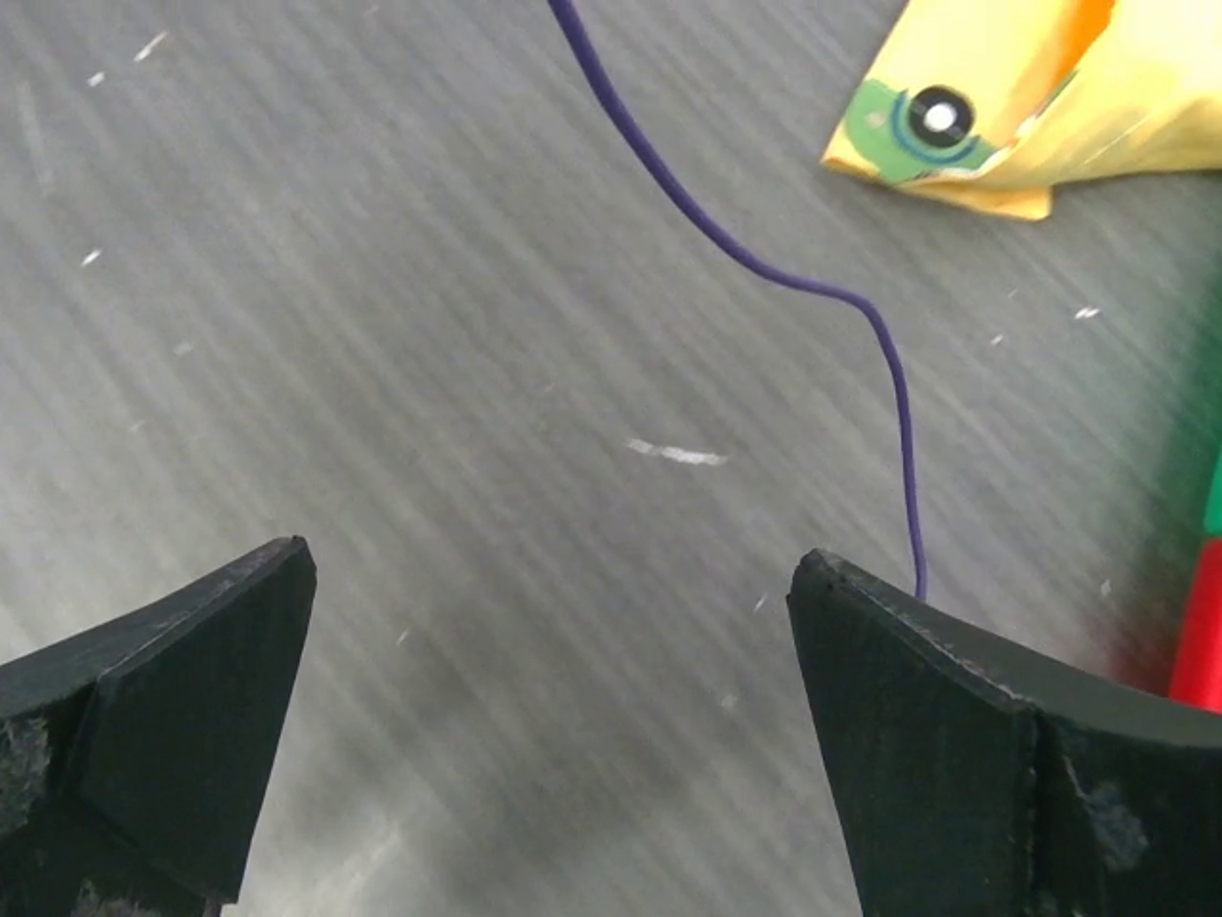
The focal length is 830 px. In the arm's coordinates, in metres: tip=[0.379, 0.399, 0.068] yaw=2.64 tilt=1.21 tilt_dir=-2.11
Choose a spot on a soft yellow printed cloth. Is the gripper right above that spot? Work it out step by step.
Soft yellow printed cloth: pixel (986, 128)
Spot straight below the gripper: (532, 613)
Offset right in the picture ≈ 0.122 m
Offset up in the picture ≈ 0.127 m
Picture right, in the arm's axes = (cos(yaw), sin(yaw)) = (cos(2.64), sin(2.64)) = (-0.877, 0.481)
Picture up, in the arm's axes = (-sin(yaw), cos(yaw)) = (-0.481, -0.877)
Move = offset right × picture right + offset up × picture up = 0.122 × (-0.877, 0.481) + 0.127 × (-0.481, -0.877) = (-0.168, -0.053) m
Goal = tip + move = (0.379, 0.399) + (-0.168, -0.053) = (0.211, 0.346) m
Length of the move = √((-0.168)² + (-0.053)²) = 0.176 m
Lined up (within 0.02 m)? 0.176 ≥ 0.02, so no
